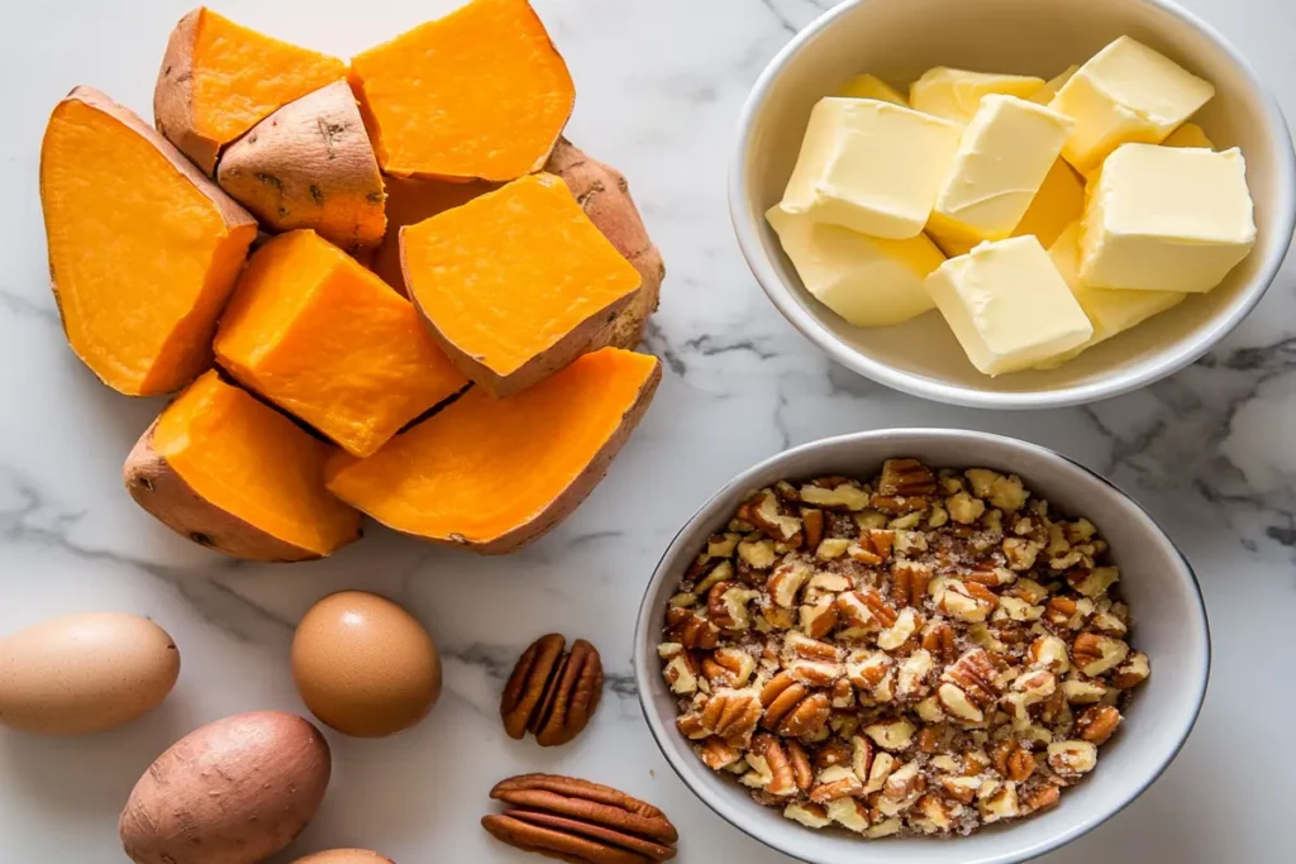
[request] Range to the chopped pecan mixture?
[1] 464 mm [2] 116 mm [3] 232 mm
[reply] 1
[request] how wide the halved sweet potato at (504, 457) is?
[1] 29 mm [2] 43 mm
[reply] 2
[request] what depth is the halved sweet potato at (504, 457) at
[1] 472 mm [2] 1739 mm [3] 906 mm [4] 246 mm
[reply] 1
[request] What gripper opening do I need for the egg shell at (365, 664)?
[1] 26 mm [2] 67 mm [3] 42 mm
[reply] 3
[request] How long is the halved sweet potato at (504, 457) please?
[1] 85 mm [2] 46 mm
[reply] 1
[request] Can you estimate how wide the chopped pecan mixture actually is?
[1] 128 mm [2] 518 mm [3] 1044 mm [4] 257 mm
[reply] 1
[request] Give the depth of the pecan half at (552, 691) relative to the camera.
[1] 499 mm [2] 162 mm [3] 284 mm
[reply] 1
